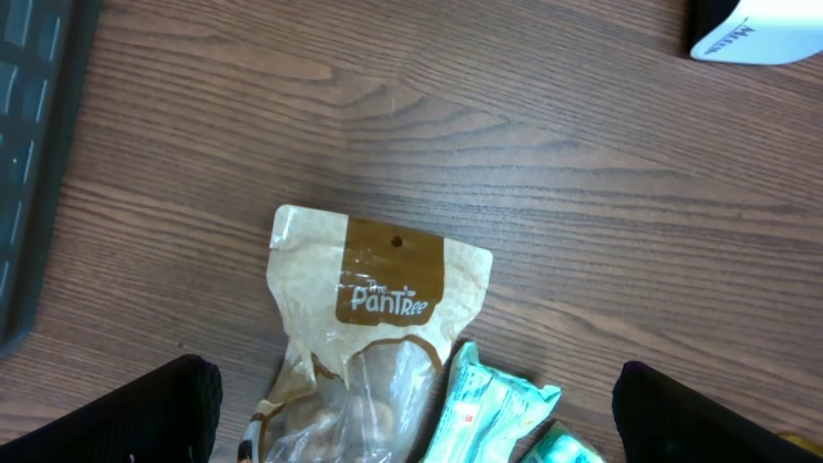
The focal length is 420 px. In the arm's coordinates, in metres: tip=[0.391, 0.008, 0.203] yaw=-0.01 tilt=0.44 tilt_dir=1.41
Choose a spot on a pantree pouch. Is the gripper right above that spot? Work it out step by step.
Pantree pouch: at (378, 284)
Going straight down, the gripper lands at: (391, 283)
Gap right in the picture ~ -0.008 m
Gap up in the picture ~ 0.000 m
Picture right, in the arm's axes = (cos(yaw), sin(yaw)) = (cos(-0.01), sin(-0.01)) = (1.000, -0.010)
Picture up, in the arm's axes = (-sin(yaw), cos(yaw)) = (0.010, 1.000)
Move = gap right * picture right + gap up * picture up = -0.008 * (1.000, -0.010) + 0.000 * (0.010, 1.000) = (-0.008, 0.000) m
Goal = tip + move = (0.391, 0.008) + (-0.008, 0.000) = (0.383, 0.008) m
Distance to move = sqrt((-0.008)**2 + 0.000**2) = 0.008 m
Lined up (within 0.02 m)? 0.008 < 0.02, so yes
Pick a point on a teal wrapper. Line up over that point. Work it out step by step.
Teal wrapper: at (553, 444)
Going straight down, the gripper lands at: (391, 283)
Gap right in the picture ~ 0.117 m
Gap up in the picture ~ -0.118 m
Picture right, in the arm's axes = (cos(yaw), sin(yaw)) = (cos(-0.01), sin(-0.01)) = (1.000, -0.010)
Picture up, in the arm's axes = (-sin(yaw), cos(yaw)) = (0.010, 1.000)
Move = gap right * picture right + gap up * picture up = 0.117 * (1.000, -0.010) + (-0.118) * (0.010, 1.000) = (0.116, -0.119) m
Goal = tip + move = (0.391, 0.008) + (0.116, -0.119) = (0.507, -0.111) m
Distance to move = sqrt(0.116**2 + (-0.119)**2) = 0.166 m
Lined up to begin with (within 0.02 m)? 0.166 >= 0.02, so no
